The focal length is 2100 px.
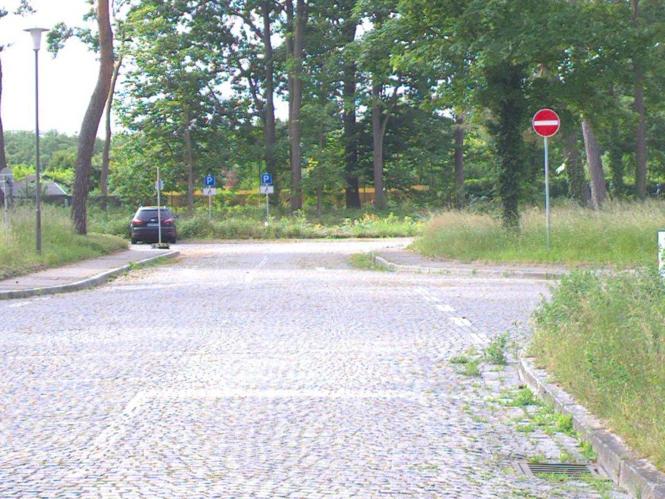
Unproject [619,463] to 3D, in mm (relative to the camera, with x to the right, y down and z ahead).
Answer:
(1723, 1279, 12610)

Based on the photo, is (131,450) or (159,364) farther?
(159,364)

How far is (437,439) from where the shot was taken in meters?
13.5

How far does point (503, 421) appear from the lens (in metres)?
14.9

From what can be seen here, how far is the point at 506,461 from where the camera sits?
41.9 feet

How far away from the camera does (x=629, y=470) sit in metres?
12.2

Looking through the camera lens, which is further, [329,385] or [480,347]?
[480,347]

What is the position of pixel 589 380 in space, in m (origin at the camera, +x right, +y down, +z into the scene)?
(1.92, 0.97, 15.66)

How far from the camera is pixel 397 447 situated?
12.9 m

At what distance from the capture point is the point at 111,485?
11146 mm

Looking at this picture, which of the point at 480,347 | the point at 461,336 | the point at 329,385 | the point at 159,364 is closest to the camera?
the point at 329,385

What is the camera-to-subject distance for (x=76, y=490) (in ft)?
35.7

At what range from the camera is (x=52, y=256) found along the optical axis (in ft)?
153

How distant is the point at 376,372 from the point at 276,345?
3.20m

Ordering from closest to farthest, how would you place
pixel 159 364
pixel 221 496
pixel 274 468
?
pixel 221 496 < pixel 274 468 < pixel 159 364

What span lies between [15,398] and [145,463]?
452 centimetres

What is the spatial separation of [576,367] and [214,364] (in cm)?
419

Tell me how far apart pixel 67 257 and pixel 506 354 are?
29.9 meters

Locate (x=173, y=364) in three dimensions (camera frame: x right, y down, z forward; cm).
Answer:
(-146, 105, 1928)

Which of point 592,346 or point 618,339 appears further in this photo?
point 592,346

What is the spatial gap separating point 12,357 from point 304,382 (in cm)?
440

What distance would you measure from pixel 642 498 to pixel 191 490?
2.54 metres

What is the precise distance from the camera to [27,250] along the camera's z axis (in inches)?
1795
